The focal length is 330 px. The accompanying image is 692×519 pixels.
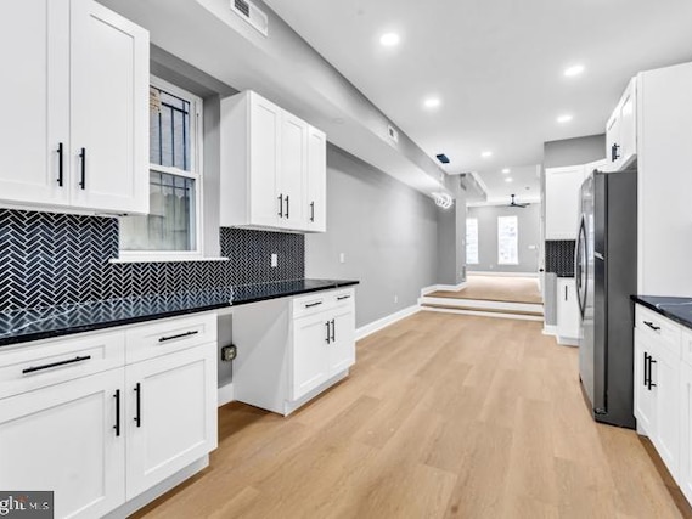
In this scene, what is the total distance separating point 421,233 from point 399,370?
13.9 ft

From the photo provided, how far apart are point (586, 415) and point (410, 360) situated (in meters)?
1.71

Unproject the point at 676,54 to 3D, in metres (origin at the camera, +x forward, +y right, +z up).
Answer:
(2.75, 2.84, 1.76)

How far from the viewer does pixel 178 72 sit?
8.00 feet

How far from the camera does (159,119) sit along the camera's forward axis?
8.32 feet

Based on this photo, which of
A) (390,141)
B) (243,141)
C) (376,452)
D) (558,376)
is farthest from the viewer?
(390,141)

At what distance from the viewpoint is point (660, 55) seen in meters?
2.77

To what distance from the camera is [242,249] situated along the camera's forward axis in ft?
9.61

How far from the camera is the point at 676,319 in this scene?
1.56 m

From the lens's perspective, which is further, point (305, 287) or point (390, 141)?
point (390, 141)

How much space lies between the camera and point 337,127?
3555 mm

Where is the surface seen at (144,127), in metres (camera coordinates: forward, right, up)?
(1.90, -1.11, 0.73)

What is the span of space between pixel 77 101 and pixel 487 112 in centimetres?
393

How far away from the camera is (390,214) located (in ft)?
18.9

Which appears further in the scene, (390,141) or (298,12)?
(390,141)

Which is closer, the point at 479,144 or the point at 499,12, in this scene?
the point at 499,12

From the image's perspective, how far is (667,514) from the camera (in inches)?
59.8

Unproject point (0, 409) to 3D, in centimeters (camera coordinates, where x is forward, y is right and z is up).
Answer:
(119, -117, -51)

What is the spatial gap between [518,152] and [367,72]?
11.7ft

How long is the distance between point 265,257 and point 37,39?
200 centimetres

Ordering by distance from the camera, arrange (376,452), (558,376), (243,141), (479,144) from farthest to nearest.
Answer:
1. (479,144)
2. (558,376)
3. (243,141)
4. (376,452)

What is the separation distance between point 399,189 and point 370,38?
364 centimetres

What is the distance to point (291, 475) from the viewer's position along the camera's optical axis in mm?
1878
